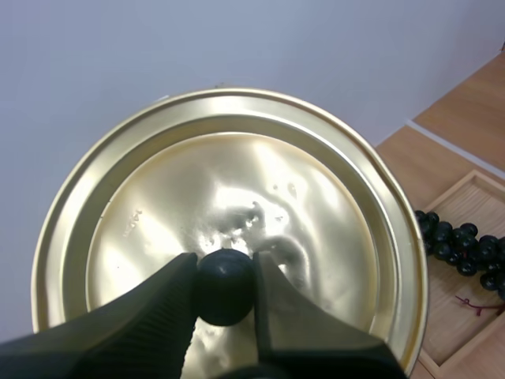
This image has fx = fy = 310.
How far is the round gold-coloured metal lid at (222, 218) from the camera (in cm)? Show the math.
True span: about 16.4 cm
Endpoints: (55, 199), (420, 241)
Span in pixels = sqrt((420 - 55)^2 + (241 - 199)^2) = 367 px
Distance = focal length * true span / span in pixels = 310 * 16.4 / 367 = 13.9 cm
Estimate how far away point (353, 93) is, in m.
0.449
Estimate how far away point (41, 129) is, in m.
0.251
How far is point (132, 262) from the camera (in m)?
0.145
